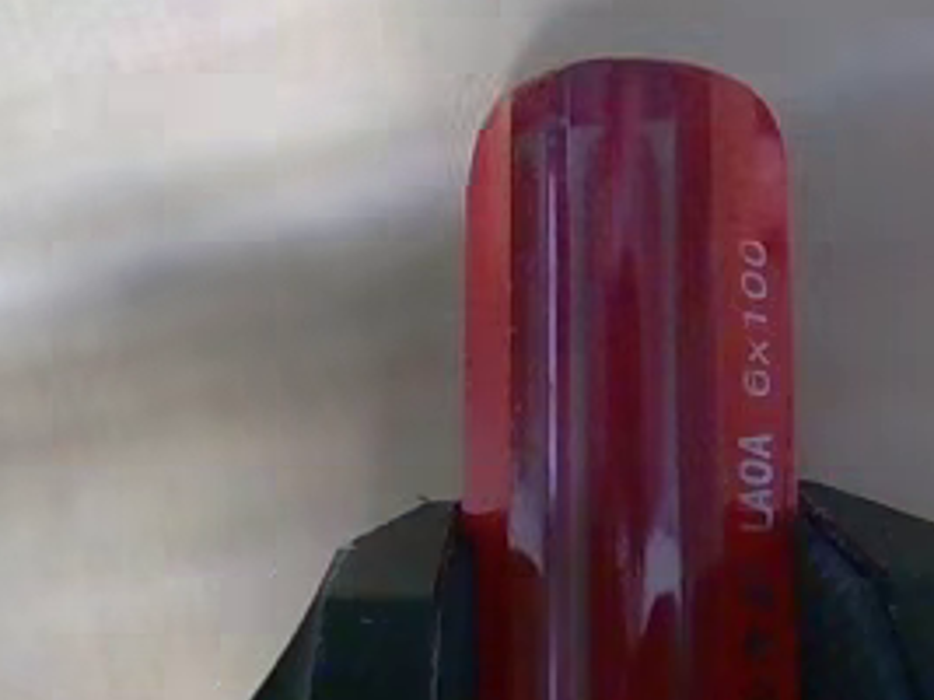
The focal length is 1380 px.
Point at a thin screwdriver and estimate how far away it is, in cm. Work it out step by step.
Location: (634, 624)
Edge pixels: (483, 658), (795, 652)
Size in the image = √((795 − 483)² + (658 − 652)²) = 312 px
Physical size ≈ 2.0 cm
Distance from the camera = focal length × physical size / size in the image = 1380 × 2.0 / 312 = 8.8 cm
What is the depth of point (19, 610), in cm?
11.5
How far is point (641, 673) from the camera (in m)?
0.09
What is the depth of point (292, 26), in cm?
11.9
